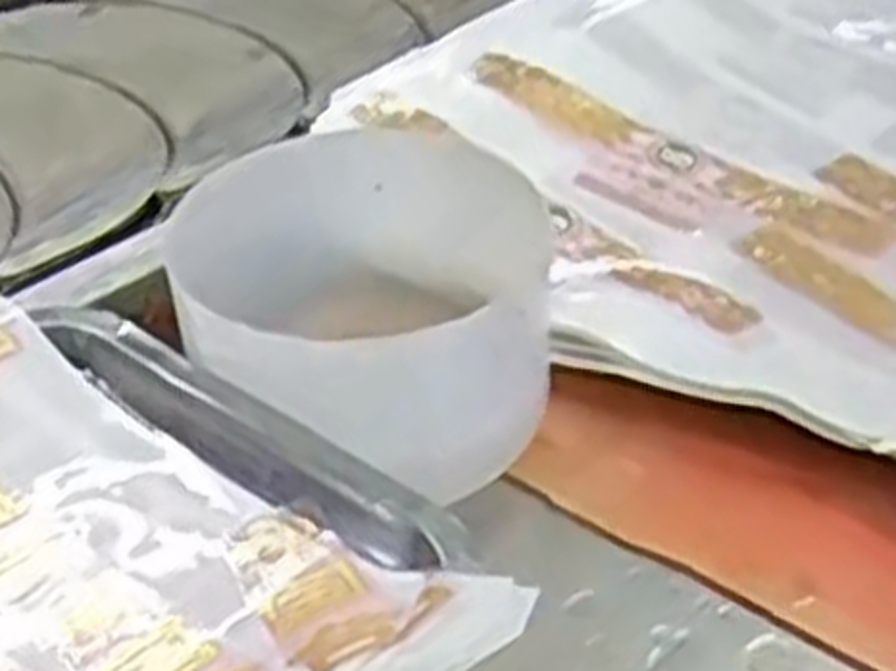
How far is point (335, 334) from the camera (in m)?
0.482
